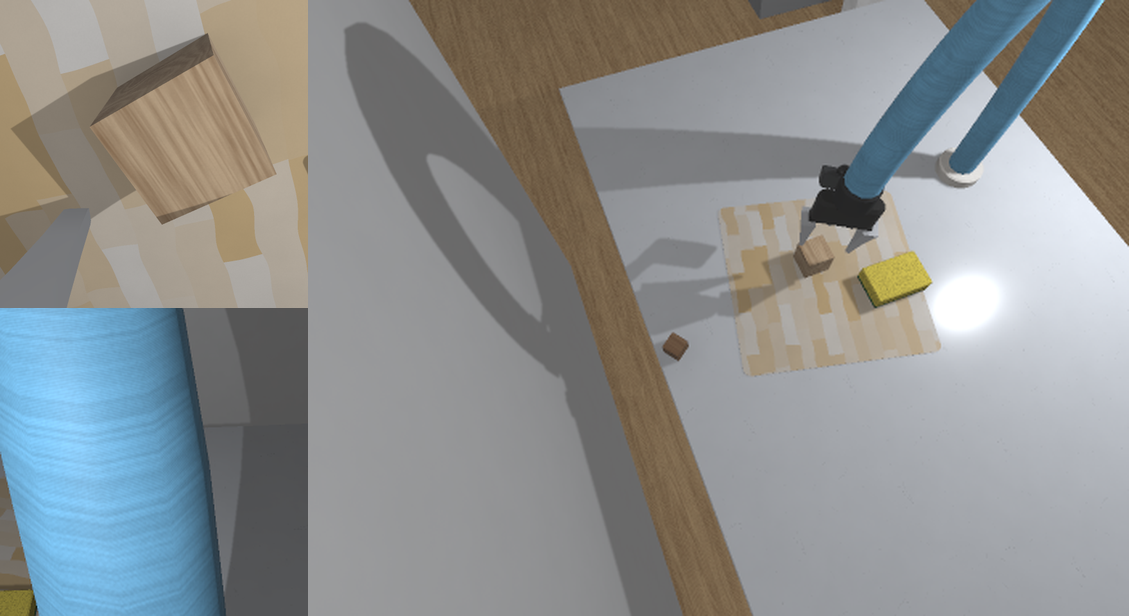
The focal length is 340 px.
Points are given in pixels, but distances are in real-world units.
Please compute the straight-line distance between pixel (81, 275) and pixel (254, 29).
Just about 180 millimeters.

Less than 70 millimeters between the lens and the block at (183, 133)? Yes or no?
no

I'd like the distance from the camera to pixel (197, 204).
That's 132 millimeters.

